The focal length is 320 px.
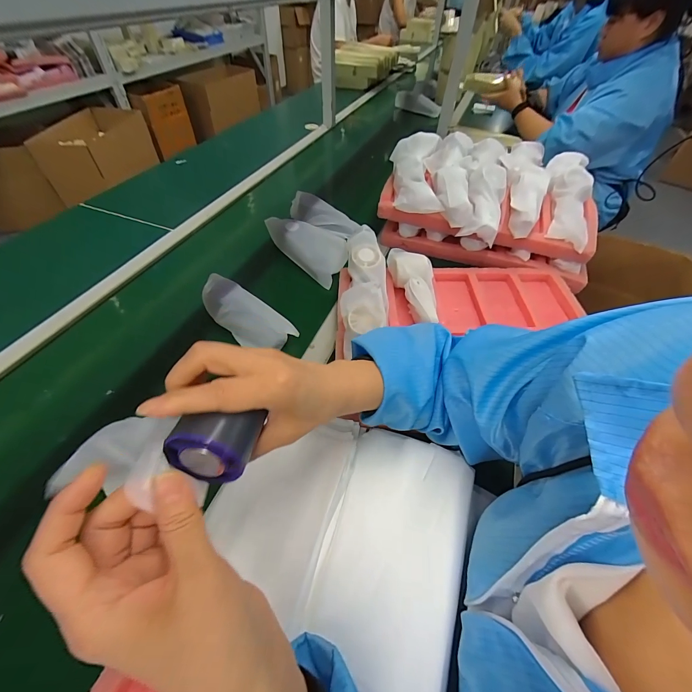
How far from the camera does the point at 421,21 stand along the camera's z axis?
2037mm

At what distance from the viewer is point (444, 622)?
273mm

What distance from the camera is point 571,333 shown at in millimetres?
261

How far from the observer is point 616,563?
17.3 cm

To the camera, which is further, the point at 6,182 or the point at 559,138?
the point at 6,182

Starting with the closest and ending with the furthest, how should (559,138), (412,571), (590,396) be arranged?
(590,396), (412,571), (559,138)

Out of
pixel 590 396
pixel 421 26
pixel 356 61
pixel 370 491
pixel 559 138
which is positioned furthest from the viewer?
pixel 421 26

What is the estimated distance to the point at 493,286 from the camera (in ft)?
2.061

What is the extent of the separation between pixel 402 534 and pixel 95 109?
2453 mm

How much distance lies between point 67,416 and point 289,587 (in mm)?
375

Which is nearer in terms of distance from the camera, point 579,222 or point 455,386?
point 455,386

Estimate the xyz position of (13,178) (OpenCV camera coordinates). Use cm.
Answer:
(-155.8, -78.5, 149.5)

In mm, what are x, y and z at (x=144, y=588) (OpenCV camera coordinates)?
(-97, 117, 153)

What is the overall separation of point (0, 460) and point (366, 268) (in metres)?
0.567

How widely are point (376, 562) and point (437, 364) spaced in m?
0.215

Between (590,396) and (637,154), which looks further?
(637,154)

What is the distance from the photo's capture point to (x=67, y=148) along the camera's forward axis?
1484 millimetres

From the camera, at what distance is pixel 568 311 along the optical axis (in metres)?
0.588

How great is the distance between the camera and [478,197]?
621 mm

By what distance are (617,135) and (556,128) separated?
177 mm

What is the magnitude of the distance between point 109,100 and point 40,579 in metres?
2.436

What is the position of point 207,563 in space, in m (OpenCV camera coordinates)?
(-0.069, 0.108, 0.159)

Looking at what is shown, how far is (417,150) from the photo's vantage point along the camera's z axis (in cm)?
72.2
